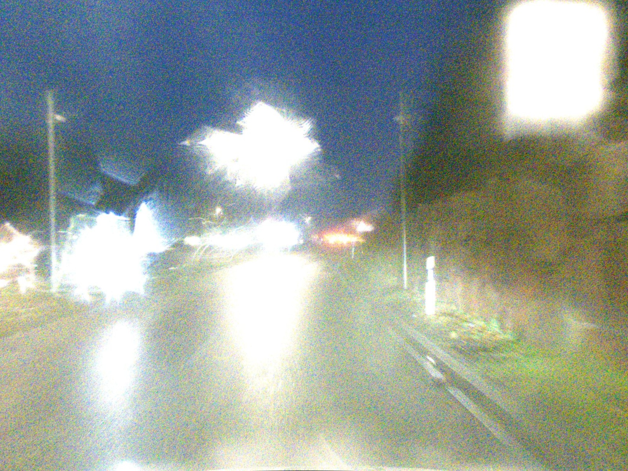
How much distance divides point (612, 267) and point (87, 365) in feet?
19.5

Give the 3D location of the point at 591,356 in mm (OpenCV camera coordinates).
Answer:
(2763, 1153, 6372)

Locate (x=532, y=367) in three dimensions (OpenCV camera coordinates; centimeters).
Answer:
(224, 129, 656)

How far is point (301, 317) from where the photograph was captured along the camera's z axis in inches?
483

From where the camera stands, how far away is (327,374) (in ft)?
24.5

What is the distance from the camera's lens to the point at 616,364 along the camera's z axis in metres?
5.89

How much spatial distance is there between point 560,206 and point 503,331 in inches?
88.7

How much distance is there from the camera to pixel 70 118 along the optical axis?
16642mm

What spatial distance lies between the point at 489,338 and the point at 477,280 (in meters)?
2.01

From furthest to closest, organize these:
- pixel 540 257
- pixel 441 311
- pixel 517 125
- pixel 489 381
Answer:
pixel 441 311
pixel 540 257
pixel 517 125
pixel 489 381

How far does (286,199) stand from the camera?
175 ft

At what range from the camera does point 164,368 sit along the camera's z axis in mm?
7398

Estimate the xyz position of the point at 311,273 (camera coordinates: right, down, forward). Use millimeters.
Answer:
(-267, 3027, 53281)

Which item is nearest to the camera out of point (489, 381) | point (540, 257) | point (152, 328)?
point (489, 381)

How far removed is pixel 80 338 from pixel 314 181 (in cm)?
4419

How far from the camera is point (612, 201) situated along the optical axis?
6674 millimetres

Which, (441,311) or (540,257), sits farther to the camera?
(441,311)

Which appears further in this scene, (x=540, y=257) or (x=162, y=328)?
(x=162, y=328)

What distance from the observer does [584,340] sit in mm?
6680

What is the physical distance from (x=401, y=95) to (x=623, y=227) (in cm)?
1064

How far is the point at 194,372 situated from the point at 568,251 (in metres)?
4.49

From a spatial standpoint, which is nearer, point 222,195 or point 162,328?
point 162,328

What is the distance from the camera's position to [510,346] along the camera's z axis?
8.06 metres
